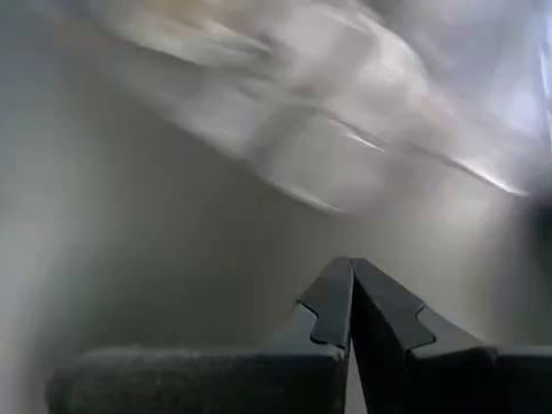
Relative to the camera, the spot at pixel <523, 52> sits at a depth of 12 in.
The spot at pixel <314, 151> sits 9 in from the camera.
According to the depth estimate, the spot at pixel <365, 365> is 3 in from the camera.
